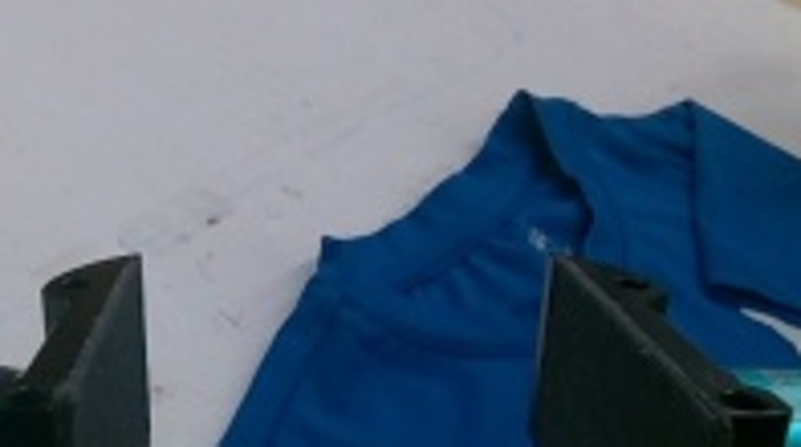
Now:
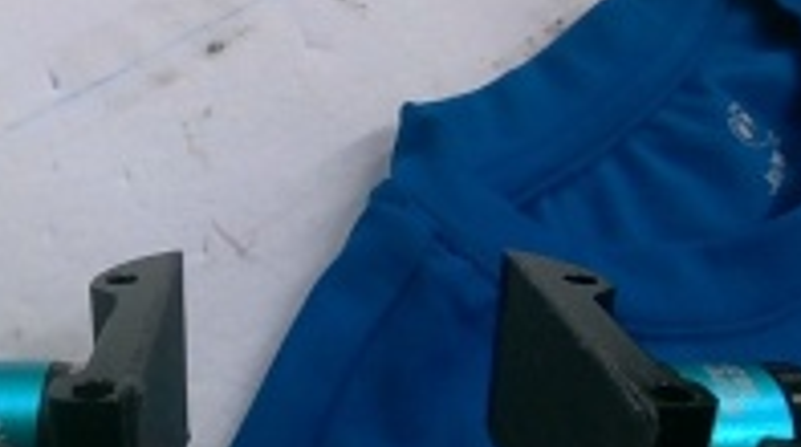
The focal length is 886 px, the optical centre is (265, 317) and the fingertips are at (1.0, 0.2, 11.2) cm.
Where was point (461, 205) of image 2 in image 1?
[361, 287]
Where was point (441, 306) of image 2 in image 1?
[349, 339]
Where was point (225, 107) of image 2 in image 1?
[220, 251]
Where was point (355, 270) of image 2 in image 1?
[298, 322]
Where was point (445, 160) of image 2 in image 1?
[347, 264]
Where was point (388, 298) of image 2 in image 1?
[317, 336]
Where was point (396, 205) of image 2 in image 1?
[319, 285]
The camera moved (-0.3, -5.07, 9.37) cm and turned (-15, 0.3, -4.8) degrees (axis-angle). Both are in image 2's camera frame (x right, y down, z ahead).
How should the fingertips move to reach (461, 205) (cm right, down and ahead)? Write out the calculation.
Same point in image 1: (361, 287)
Lens distortion: small
Without the rotation = (361, 287) rotated by (15, -0.3, 4.8) degrees = (373, 56)
Shift in y = 56 - 205 = -149 px
Pixels from centre = 56 - 317 = -261 px
Depth = (focal length × move down - pixels from centre × move ahead) / shift = (886 × (-5.07) - (-261) × 9.37) / (-149) = (-4492.02 - (-2445.57)) / (-149) = -2046.45 / (-149) = 13.7 cm
Right of the camera = (x - centre x) × depth / focal length = (461 - 265) × 13.7 / 886 = 3.0 cm
Down from the camera = (y - centre y) × depth / focal length = (205 - 317) × 13.7 / 886 = -1.7 cm
From the fingertips = (right, down, depth) - fingertips = (3.0, -1.7, 13.7) - (1.0, 0.2, 11.2) = (2.0, -1.9, 2.5) cm
Would the fingertips close on that exact spot? no
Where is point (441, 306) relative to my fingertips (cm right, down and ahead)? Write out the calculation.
Same point in image 1: (349, 339)
Lens distortion: small
Without the rotation = (349, 339) rotated by (15, -0.3, 4.8) degrees = (354, 110)
Shift in y = 110 - 306 = -196 px
Pixels from centre = 110 - 317 = -207 px
Depth = (focal length × move down - pixels from centre × move ahead) / shift = (886 × (-5.07) - (-207) × 9.37) / (-196) = (-4492.02 - (-1939.59)) / (-196) = -2552.43 / (-196) = 13.0 cm
Right of the camera = (x - centre x) × depth / focal length = (441 - 265) × 13.0 / 886 = 2.6 cm
Down from the camera = (y - centre y) × depth / focal length = (306 - 317) × 13.0 / 886 = -0.2 cm
From the fingertips = (right, down, depth) - fingertips = (2.6, -0.2, 13.0) - (1.0, 0.2, 11.2) = (1.6, -0.4, 1.8) cm
Would the fingertips close on that exact spot? no
